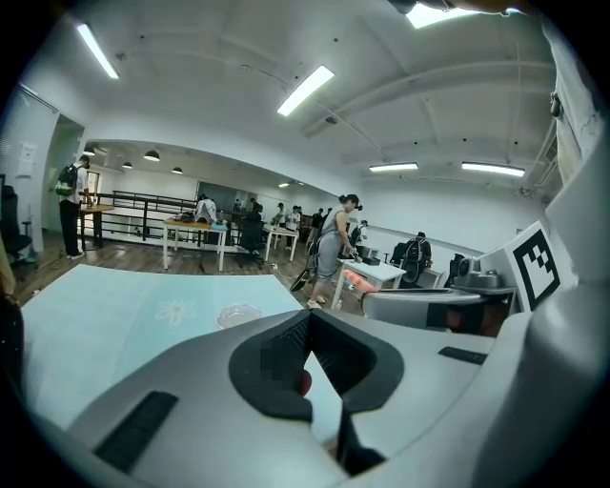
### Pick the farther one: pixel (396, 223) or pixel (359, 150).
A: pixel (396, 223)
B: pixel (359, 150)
A: pixel (396, 223)

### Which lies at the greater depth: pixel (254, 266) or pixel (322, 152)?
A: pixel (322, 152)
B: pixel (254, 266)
A: pixel (322, 152)

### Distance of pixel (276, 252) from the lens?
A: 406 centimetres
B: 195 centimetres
A: 406 centimetres

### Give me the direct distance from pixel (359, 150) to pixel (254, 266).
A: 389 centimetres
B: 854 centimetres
A: 389 centimetres

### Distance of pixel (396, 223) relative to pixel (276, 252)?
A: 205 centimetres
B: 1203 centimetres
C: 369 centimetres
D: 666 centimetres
C: 369 centimetres

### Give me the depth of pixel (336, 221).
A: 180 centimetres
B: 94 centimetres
A: 180 centimetres

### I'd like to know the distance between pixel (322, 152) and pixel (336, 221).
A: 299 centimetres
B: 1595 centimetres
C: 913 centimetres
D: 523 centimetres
A: 299 centimetres

